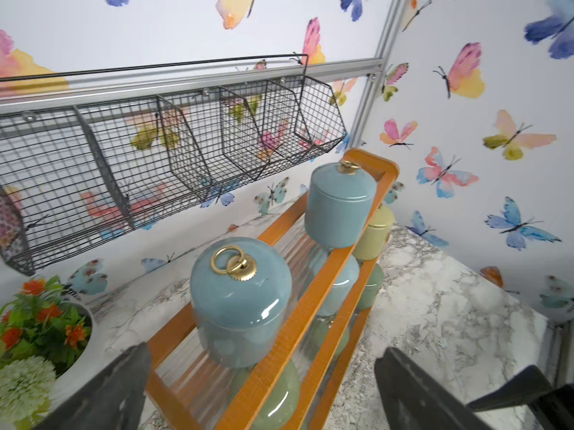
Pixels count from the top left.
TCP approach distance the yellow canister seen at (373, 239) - 31.7 centimeters
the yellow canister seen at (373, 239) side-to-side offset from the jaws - right: 20.7 centimeters
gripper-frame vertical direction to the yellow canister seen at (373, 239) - down
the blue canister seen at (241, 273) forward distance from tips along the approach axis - 7.1 centimeters
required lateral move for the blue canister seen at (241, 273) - left
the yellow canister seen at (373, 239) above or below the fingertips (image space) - above
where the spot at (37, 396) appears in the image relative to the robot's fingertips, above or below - below
